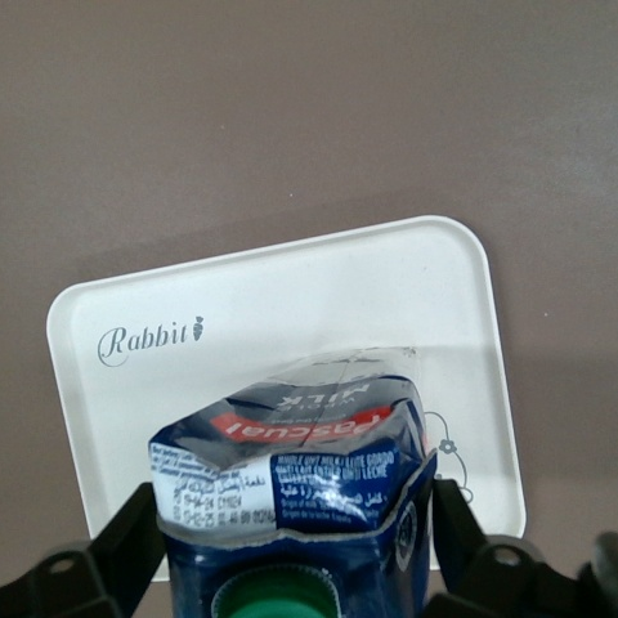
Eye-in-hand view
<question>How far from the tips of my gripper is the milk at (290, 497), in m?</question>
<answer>0.05</answer>
